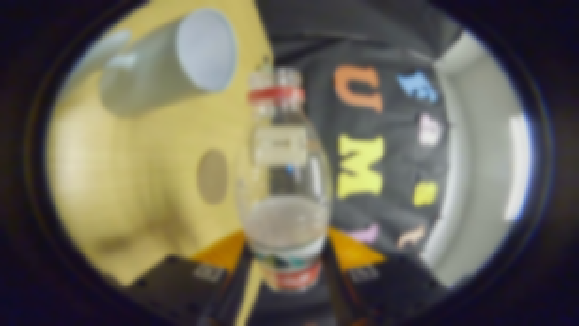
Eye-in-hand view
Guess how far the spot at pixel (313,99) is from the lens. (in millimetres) The camera sees the spot at pixel (313,99) at a depth of 779 mm.
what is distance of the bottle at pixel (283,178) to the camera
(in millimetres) From the viewpoint of this photo, the bottle at pixel (283,178) is 85 mm away.
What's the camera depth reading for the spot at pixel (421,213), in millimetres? Along the camera's viewing axis, the spot at pixel (421,213) is 867 mm out.
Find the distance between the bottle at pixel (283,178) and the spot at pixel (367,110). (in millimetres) The actual distance between the bottle at pixel (283,178) and the spot at pixel (367,110) is close to 907 mm.
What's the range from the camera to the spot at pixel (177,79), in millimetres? The estimated depth of the spot at pixel (177,79) from the camera is 56 mm.
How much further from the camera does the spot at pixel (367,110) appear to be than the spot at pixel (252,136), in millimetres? The additional distance from the camera to the spot at pixel (367,110), beyond the spot at pixel (252,136), is 717 mm.
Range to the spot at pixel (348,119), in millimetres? The distance from the camera to the spot at pixel (348,119) is 795 mm.
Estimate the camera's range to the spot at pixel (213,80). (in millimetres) As far as I can tell, the spot at pixel (213,80) is 79 mm from the camera.
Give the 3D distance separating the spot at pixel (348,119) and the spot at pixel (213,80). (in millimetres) Taking depth into account, the spot at pixel (348,119) and the spot at pixel (213,80) are 821 mm apart.
